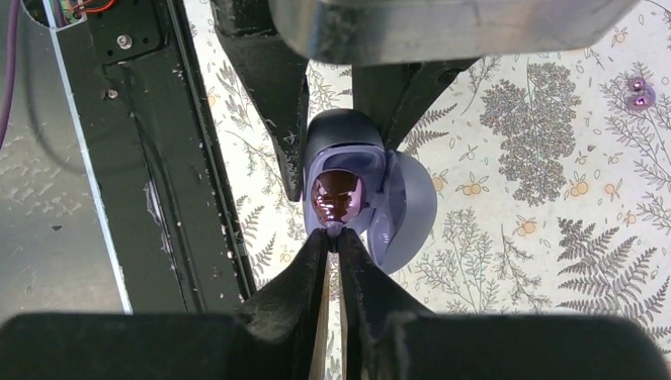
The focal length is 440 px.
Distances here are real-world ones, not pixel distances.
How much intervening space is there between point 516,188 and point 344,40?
15.74 inches

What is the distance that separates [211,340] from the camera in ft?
0.106

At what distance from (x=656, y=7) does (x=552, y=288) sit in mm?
271

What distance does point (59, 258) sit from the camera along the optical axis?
18.18 inches

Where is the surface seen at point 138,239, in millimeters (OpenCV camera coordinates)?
(-203, 50, 450)

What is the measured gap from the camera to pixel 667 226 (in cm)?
39.4

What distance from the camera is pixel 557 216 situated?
1.328 feet

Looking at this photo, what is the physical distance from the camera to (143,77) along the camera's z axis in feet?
1.451

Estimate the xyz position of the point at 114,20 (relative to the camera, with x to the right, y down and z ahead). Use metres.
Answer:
(-0.222, -0.171, 0.435)

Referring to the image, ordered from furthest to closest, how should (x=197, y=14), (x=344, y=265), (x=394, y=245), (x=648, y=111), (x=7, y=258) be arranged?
(x=7, y=258) → (x=197, y=14) → (x=648, y=111) → (x=394, y=245) → (x=344, y=265)

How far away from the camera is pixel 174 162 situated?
0.443 m

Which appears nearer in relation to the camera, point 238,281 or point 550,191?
point 550,191

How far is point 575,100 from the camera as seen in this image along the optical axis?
1.304ft

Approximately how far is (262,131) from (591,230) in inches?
12.78

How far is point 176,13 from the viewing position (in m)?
0.437

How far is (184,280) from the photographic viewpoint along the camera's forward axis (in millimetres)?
447

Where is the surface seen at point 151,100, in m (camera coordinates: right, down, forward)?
(-0.187, -0.091, 0.442)

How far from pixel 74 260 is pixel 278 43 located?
1.519 feet

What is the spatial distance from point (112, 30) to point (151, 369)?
489mm

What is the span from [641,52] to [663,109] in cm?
5.6

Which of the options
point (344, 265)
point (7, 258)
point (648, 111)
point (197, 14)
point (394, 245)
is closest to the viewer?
point (344, 265)

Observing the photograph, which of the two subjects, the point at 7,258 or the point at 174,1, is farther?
the point at 7,258

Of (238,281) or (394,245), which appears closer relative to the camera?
(394,245)
